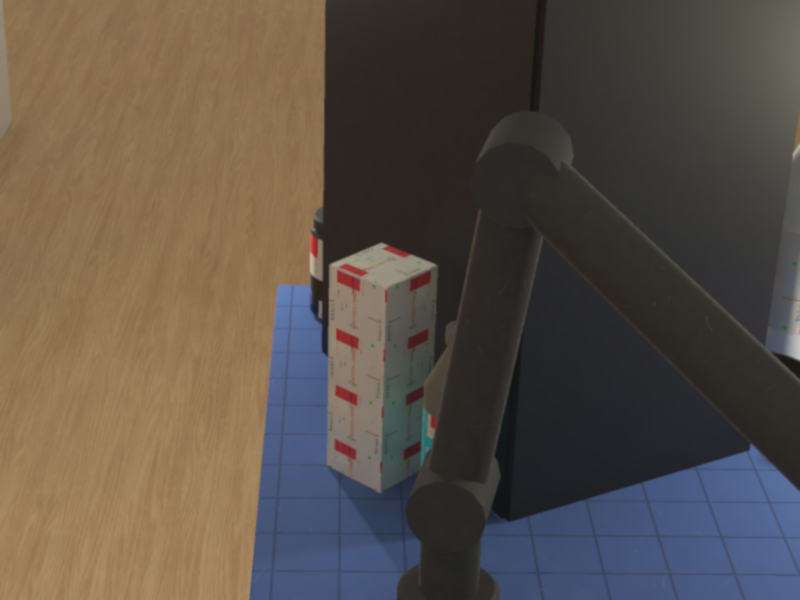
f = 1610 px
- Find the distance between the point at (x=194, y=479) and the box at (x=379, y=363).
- 1.30 m
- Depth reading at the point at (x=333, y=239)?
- 1.59 m
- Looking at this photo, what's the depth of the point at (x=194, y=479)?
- 2.62 m
